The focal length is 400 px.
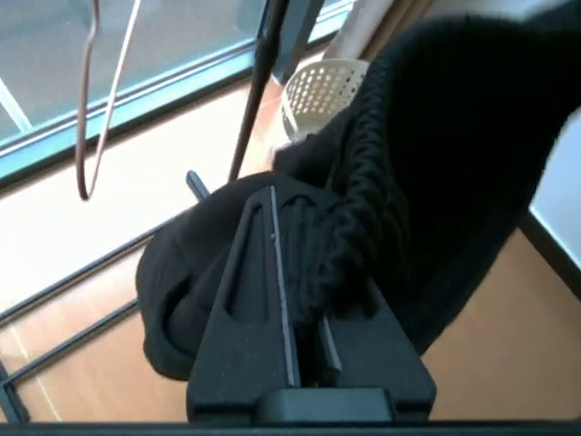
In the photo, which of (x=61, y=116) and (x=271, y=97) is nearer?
(x=61, y=116)

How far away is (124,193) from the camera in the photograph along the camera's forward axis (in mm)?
1184

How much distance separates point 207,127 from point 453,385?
115.1 cm

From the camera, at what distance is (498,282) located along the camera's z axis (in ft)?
4.76

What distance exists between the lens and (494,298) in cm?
142.5

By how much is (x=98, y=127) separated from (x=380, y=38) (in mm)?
952

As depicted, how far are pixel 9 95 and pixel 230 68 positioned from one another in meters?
0.70

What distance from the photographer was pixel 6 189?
42.88 inches

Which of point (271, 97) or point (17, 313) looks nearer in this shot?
point (17, 313)

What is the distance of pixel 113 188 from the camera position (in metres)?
1.18

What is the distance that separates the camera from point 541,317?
144.3 cm

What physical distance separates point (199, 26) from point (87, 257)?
77.8cm

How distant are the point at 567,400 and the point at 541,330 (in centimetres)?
22.3

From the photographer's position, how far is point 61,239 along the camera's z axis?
108.9 centimetres

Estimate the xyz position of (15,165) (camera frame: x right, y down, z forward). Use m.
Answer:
(-0.790, -0.152, 1.066)

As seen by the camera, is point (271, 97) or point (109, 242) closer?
point (109, 242)

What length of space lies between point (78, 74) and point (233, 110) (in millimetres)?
514

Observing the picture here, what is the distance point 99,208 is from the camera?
45.20 inches

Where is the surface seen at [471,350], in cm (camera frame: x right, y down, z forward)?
(58.4, 43.1, 133.1)

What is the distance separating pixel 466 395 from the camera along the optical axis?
4.177ft

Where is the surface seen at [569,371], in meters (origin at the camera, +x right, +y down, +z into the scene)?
(0.930, 0.514, 1.396)
